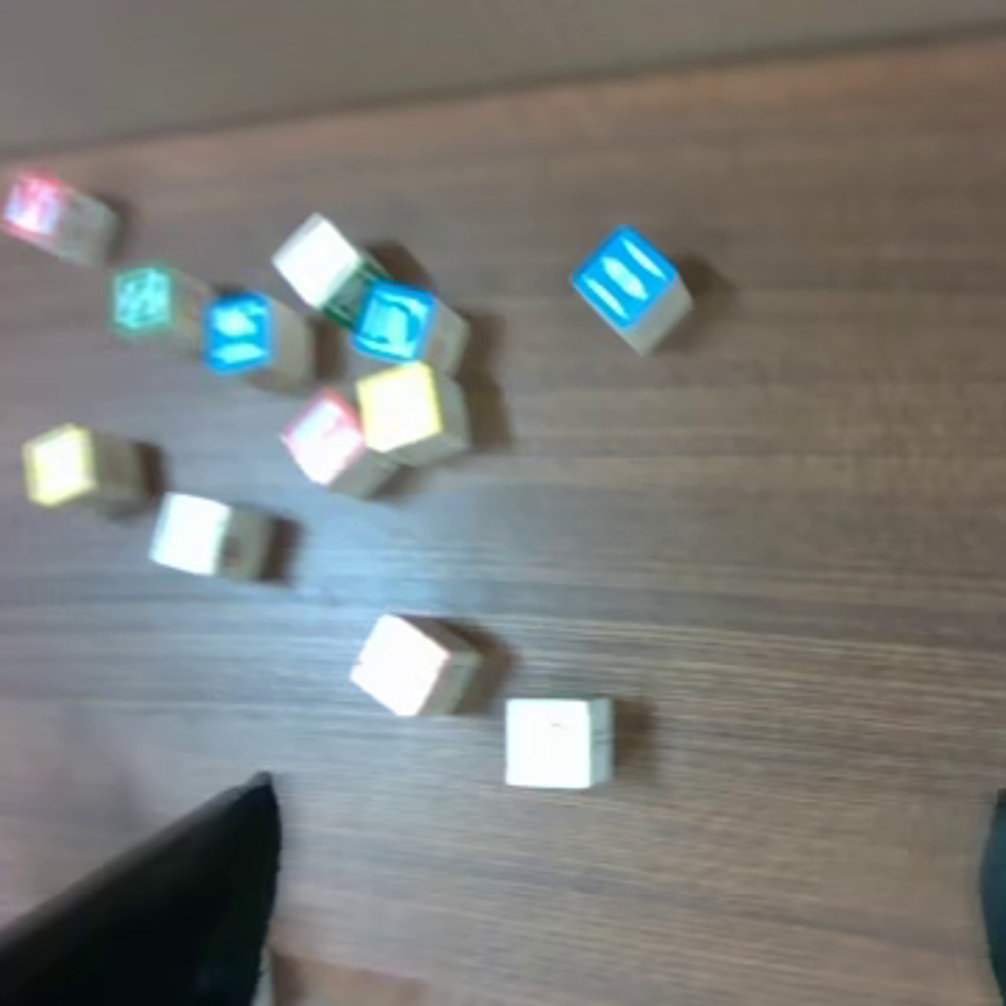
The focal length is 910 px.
(1) If you stood in front of the camera, facing it, which way, left or right, would you turn your head to look straight at the red-faced cube at (345, 465)?
Solution: right
(2) Going straight to the red-faced cube at (345, 465) from the blue-faced cube at (624, 280), does the wrist move toward the image's left or right side?
Solution: left
(3) If this photo were printed on thin paper and viewed through the back against a light, would the yellow-faced cube at (412, 401) appear to the left or right of the blue-faced cube at (624, 280)?
Solution: right
